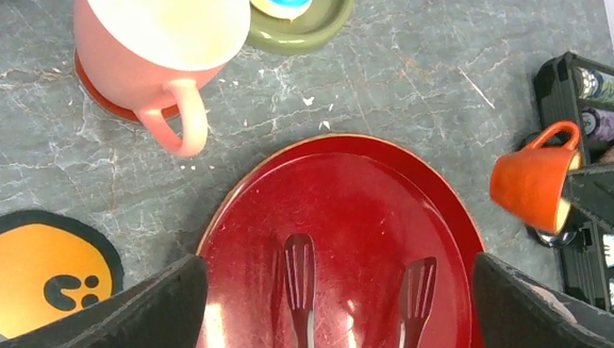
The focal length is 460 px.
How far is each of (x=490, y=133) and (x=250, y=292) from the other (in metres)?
0.34

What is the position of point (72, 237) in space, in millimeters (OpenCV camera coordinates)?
(-142, 39, 288)

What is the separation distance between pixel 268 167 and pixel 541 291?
0.867 feet

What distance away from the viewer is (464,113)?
500 millimetres

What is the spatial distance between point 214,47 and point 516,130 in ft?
1.37

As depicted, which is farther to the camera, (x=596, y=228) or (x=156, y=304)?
(x=596, y=228)

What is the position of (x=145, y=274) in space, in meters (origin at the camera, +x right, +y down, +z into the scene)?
(-0.105, 0.066, 0.304)

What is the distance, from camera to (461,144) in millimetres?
487

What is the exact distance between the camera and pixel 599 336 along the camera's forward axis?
76 millimetres

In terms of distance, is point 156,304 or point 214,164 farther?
point 214,164

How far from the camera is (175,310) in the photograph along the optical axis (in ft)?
0.40

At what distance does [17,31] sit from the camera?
0.986 ft

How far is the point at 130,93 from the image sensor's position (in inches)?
10.75

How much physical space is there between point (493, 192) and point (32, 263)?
325mm

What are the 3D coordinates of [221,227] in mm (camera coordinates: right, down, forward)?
(-60, 38, 332)

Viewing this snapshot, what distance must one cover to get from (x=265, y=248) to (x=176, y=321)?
224 millimetres

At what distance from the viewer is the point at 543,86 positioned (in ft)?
1.85

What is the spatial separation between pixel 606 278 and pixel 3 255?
56.3cm

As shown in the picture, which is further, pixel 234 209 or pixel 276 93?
pixel 276 93

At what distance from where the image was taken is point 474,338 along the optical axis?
429 mm

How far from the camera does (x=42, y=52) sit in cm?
30.4

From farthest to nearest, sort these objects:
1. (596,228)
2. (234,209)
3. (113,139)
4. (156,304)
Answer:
(596,228), (234,209), (113,139), (156,304)

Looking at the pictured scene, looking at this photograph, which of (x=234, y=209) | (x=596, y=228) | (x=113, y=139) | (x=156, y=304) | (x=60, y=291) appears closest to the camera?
(x=156, y=304)
